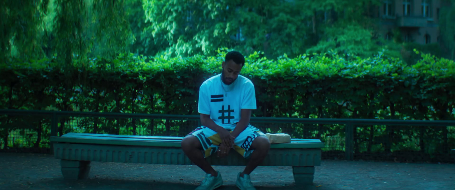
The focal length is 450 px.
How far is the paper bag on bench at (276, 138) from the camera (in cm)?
525.8
